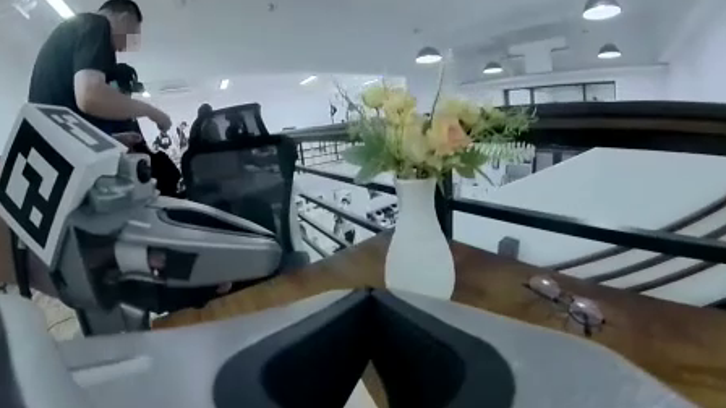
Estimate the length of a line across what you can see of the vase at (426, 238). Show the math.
True size ~ 7.3 cm
Edge pixels: (391, 238), (446, 238)
Size in pixels = 446 - 391 = 55 px
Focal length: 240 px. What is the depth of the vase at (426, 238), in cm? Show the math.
Depth = focal length * true size / size in pixels = 240 * 7.3 / 55 = 31.9 cm
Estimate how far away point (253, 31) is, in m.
3.308
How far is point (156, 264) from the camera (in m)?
0.107
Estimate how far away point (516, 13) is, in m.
3.731
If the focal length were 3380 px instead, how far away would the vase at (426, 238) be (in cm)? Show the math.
Depth = focal length * true size / size in pixels = 3380 * 7.3 / 55 = 448.6 cm
